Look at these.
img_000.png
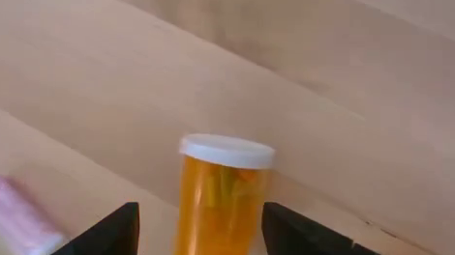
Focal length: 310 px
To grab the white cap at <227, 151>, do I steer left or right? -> Right
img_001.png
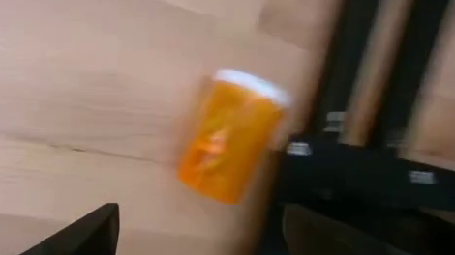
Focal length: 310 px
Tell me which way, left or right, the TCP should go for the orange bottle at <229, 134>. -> Right
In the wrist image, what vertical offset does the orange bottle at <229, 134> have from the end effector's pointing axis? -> Up by 1.0 centimetres
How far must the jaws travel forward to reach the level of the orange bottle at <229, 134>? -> Approx. 6.9 centimetres
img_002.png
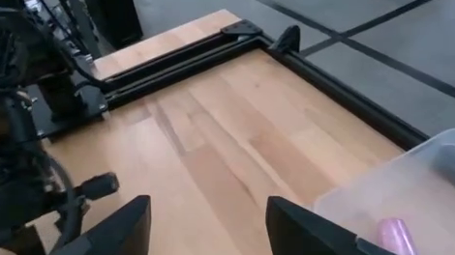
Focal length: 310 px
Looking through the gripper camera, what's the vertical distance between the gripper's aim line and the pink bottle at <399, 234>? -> Down by 12.2 centimetres
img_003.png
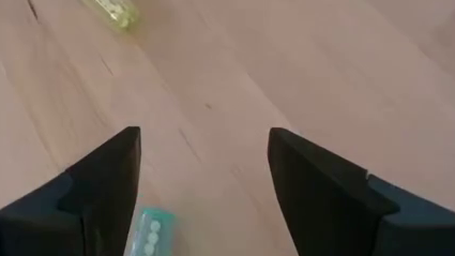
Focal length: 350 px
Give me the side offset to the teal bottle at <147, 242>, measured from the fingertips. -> Left by 3.0 centimetres
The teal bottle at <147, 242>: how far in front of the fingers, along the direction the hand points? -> Approx. 5.7 centimetres
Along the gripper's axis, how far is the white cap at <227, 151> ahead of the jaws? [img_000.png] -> Approx. 3.7 centimetres
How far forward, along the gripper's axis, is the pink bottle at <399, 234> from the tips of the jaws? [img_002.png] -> Approx. 17.3 centimetres
